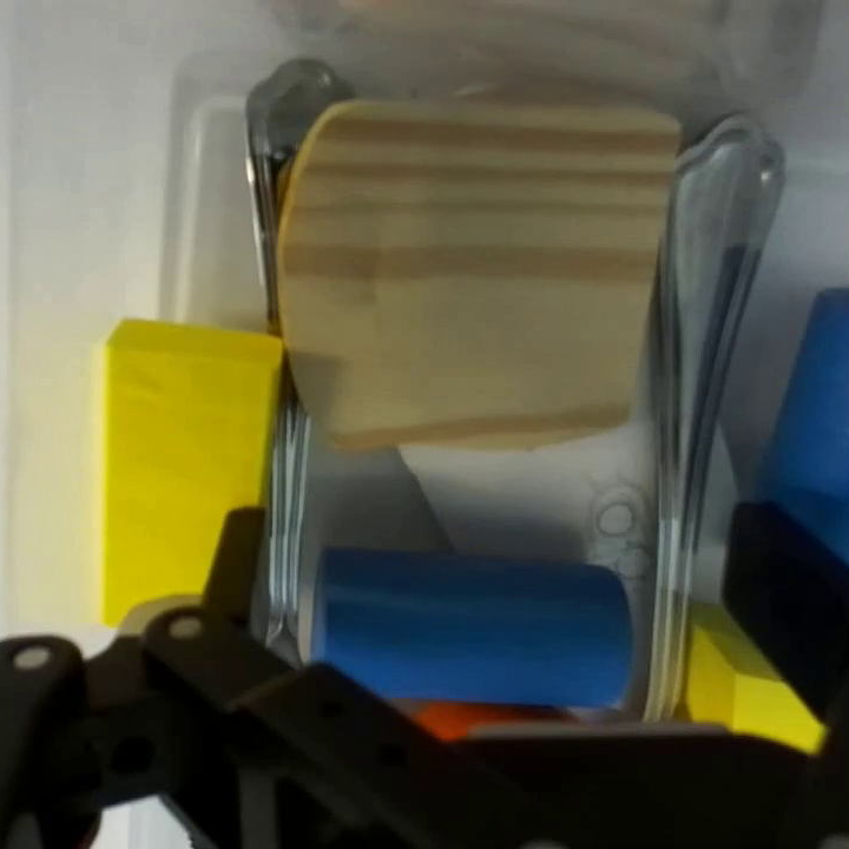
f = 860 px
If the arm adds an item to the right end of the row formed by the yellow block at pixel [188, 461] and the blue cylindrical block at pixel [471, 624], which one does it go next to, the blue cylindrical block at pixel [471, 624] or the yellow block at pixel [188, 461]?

the blue cylindrical block

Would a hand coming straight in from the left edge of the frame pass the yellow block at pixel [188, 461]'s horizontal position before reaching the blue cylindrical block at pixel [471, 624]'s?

yes

